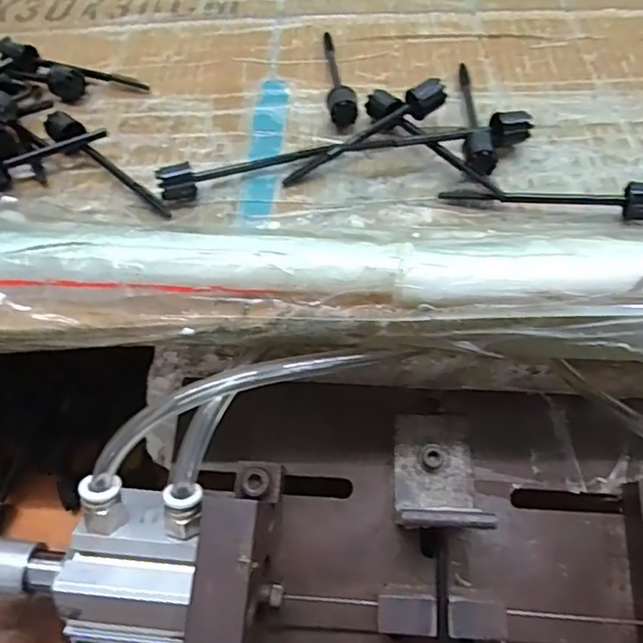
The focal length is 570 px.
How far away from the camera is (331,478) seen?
0.270 m

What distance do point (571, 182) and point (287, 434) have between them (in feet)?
0.575

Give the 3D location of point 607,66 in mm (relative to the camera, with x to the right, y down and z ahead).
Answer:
(153, -137, 306)

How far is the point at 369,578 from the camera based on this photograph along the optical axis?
0.253 m

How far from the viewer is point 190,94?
305 mm

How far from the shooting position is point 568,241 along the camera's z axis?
21.2 centimetres

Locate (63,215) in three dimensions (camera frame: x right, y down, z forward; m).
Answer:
(-0.112, -0.046, 0.249)

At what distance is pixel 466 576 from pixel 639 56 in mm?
284

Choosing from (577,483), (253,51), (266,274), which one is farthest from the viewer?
(253,51)

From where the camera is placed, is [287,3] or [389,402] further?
[287,3]

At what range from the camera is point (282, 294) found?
21.1 cm

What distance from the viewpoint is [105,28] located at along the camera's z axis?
1.154 feet

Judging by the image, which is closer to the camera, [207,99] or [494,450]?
[494,450]

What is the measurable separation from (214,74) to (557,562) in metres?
0.299

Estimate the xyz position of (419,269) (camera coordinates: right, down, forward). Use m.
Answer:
(0.035, -0.019, 0.205)

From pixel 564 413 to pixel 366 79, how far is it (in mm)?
201

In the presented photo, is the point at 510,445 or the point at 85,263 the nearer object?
the point at 85,263

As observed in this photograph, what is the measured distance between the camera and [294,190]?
258mm

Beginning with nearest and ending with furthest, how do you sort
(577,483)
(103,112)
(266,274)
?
(266,274) → (577,483) → (103,112)

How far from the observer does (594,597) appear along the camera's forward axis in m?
0.246

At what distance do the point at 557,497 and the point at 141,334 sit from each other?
0.645 ft

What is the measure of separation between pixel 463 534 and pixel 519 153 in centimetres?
17.8

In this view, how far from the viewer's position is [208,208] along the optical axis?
9.93 inches
